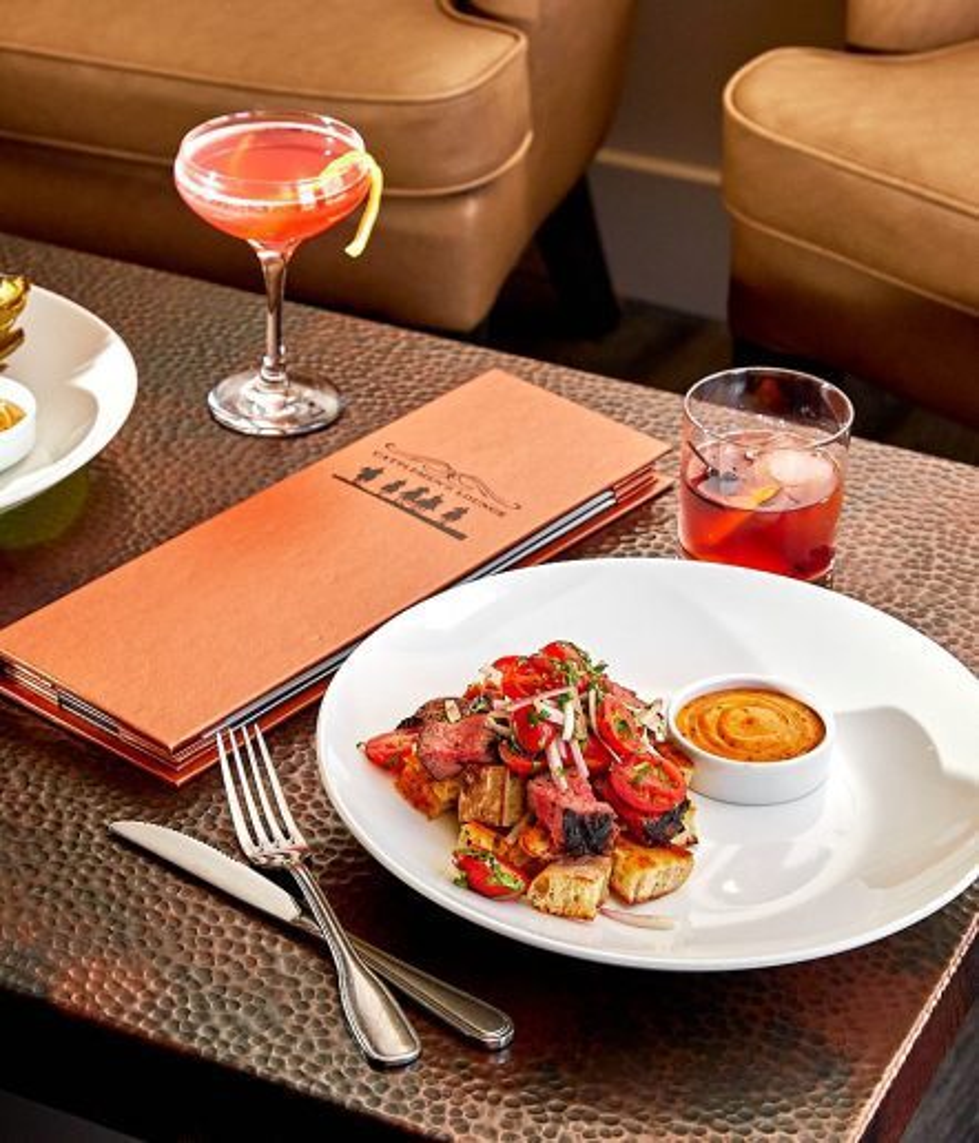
How far from the camera would you say the food on plate at <548, 783> is? A rough figure will do.
Close to 127 cm.
Depth of the point at <222, 754> from the viewer? A rough figure will do.
137 cm or so.
Calculate the distance from the small white bowl at <754, 774> to the silver fork at <291, 853>. A rough figure will do.
roughly 20 cm
Tell me the distance from the viewpoint to the silver knife at <291, 911>. A rough figure will do.
The silver knife at <291, 911> sits about 128 cm away.
the depth at the ramekin of orange sauce at <751, 738>? A rough figure will do.
The ramekin of orange sauce at <751, 738> sits about 133 cm away.
How far is the coupe cocktail glass at <275, 218> from me, looking through this camera? A rough figure will do.
The coupe cocktail glass at <275, 218> sits about 160 cm away.
